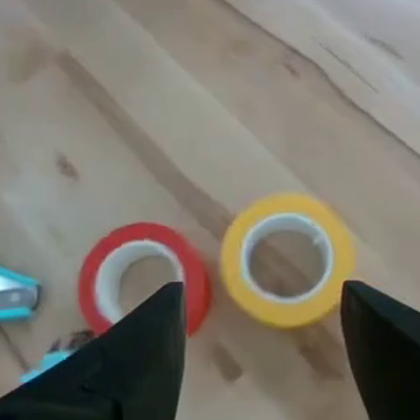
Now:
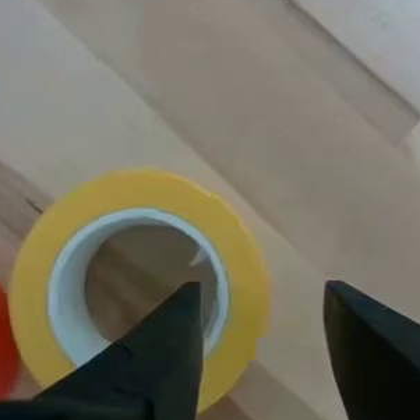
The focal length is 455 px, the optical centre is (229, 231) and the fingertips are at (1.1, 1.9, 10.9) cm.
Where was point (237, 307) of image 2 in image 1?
[337, 267]
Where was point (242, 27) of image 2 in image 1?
[337, 126]
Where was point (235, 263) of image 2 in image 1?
[337, 240]
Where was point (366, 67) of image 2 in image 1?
[411, 149]
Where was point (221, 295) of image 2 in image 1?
[329, 256]
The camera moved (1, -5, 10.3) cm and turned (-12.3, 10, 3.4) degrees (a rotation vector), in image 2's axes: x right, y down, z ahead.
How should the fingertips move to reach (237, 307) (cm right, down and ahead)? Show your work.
Match in image 1: (337, 267)
Lens distortion: small
With the camera's turn undone = (337, 267) rotated by (12.3, -10, -3.4) degrees = (255, 165)
Parallax in y = 165 - 307 = -142 px
Pixels from centre = 165 - 231 = -66 px
Depth = (focal length * move down - pixels from centre * move ahead) / parallax = (455 * (-5) - (-66) * 10.3) / (-142) = (-2275 - (-679.8)) / (-142) = -1595.2 / (-142) = 11.2 cm
Right of the camera = (x - centre x) * depth / focal length = (237 - 229) * 11.2 / 455 = 0.2 cm
Down from the camera = (y - centre y) * depth / focal length = (307 - 231) * 11.2 / 455 = 1.9 cm
From the fingertips = (right, down, depth) - fingertips = (0.2, 1.9, 11.2) - (1.1, 1.9, 10.9) = (-0.9, 0.0, 0.3) cm
Between the fingers? yes
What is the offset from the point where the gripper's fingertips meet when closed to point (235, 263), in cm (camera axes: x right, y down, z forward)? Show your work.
Match in image 1: (337, 240)
Lens distortion: small
With the camera's turn undone = (337, 240) rotated by (12.3, -10, -3.4) degrees = (254, 138)
Parallax in y = 138 - 263 = -125 px
Pixels from centre = 138 - 231 = -93 px
Depth = (focal length * move down - pixels from centre * move ahead) / parallax = (455 * (-5) - (-93) * 10.3) / (-125) = (-2275 - (-957.9)) / (-125) = -1317.1 / (-125) = 10.5 cm
Right of the camera = (x - centre x) * depth / focal length = (235 - 229) * 10.5 / 455 = 0.1 cm
Down from the camera = (y - centre y) * depth / focal length = (263 - 231) * 10.5 / 455 = 0.7 cm
From the fingertips = (right, down, depth) - fingertips = (0.1, 0.7, 10.5) - (1.1, 1.9, 10.9) = (-1.0, -1.2, -0.4) cm
Between the fingers? maybe
